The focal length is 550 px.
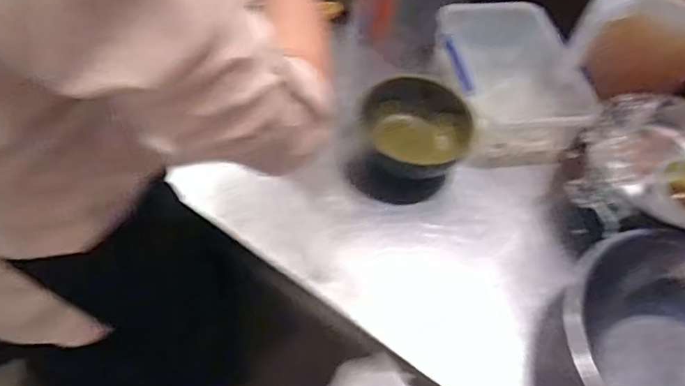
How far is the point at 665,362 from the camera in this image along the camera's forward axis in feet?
2.07

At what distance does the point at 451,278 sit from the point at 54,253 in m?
0.47

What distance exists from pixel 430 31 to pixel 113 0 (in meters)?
0.72

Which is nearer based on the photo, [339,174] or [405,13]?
[339,174]

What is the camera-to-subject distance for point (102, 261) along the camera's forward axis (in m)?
1.18

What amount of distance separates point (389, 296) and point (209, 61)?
441 mm

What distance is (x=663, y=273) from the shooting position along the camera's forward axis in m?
0.62

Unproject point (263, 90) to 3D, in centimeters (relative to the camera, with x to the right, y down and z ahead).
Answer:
(-5.7, -7.5, 39.0)

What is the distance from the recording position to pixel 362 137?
735 millimetres

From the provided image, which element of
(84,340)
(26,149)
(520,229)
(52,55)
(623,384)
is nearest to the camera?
(52,55)

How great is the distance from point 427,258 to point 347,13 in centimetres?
42.0

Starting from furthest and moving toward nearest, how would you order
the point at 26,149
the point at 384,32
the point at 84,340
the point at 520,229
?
1. the point at 384,32
2. the point at 520,229
3. the point at 84,340
4. the point at 26,149

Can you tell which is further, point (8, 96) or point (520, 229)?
point (520, 229)

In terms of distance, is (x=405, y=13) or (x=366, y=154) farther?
(x=405, y=13)

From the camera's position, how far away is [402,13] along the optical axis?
0.91 m

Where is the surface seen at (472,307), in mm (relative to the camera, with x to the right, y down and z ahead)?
(166, 145, 725)

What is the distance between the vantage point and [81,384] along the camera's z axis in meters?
1.18

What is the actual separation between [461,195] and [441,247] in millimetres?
71

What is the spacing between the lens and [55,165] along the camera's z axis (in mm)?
410

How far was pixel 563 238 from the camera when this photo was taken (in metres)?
0.74

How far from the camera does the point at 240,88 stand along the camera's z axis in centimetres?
36.2

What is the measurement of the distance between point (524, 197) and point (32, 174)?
569 millimetres

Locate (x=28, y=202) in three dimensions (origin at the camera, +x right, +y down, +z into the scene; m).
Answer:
(-0.251, 0.008, 0.427)
